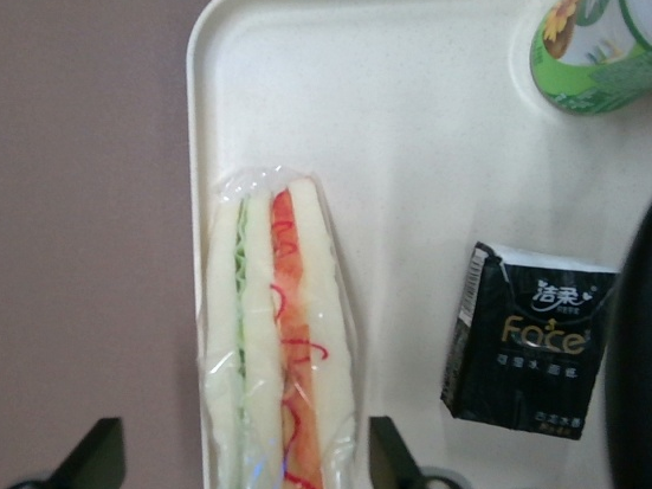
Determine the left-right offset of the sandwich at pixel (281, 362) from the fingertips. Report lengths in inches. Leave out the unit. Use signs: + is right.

0.4

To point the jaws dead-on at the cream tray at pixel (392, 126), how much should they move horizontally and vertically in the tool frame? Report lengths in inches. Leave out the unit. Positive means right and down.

(2.4, -4.3)

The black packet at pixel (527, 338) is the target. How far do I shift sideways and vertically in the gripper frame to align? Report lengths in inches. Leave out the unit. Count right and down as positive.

(4.3, -0.9)

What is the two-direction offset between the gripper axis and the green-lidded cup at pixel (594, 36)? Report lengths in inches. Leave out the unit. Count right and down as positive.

(4.5, -5.1)

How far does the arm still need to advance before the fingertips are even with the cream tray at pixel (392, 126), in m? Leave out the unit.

0.062

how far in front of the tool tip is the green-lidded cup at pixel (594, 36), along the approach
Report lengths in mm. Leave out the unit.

13

